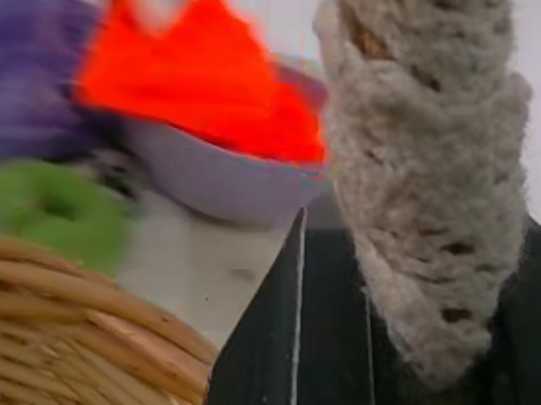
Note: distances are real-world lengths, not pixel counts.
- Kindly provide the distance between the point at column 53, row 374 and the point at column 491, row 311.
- 16.1cm
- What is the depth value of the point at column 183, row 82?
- 45.5cm
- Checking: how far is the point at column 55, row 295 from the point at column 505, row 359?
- 14.7cm
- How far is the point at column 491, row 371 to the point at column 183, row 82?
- 40.9cm
